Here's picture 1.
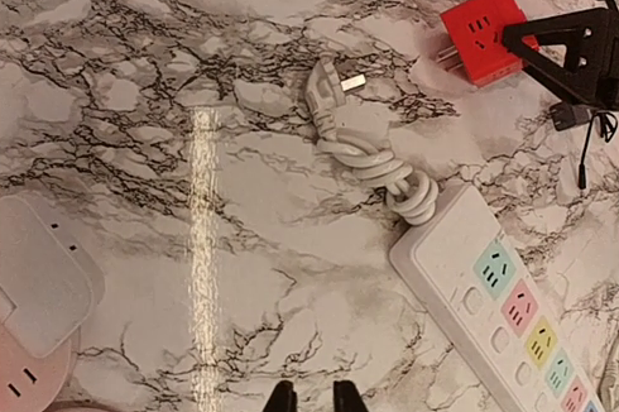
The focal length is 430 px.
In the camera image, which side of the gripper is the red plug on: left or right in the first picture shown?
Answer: right
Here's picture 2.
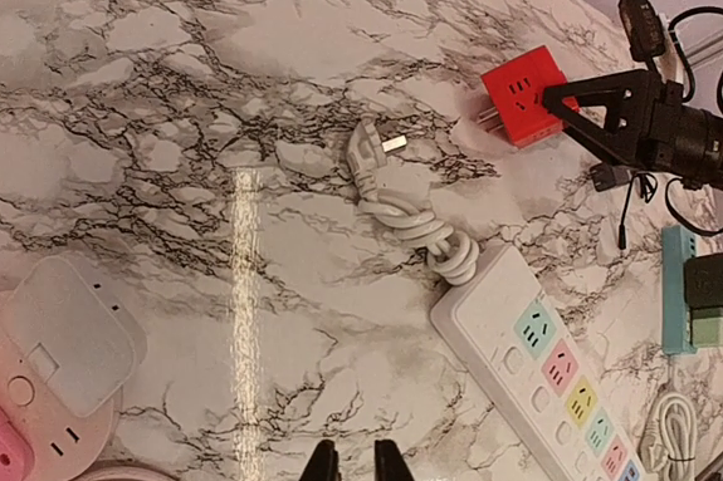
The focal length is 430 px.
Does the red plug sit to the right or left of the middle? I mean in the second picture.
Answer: right
